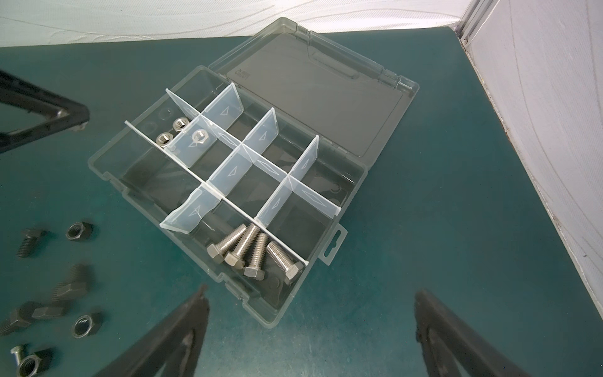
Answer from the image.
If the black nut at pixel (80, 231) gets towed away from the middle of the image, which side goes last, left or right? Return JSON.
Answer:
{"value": "right"}
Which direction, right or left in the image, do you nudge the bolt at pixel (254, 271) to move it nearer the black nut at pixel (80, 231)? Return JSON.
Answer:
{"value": "left"}
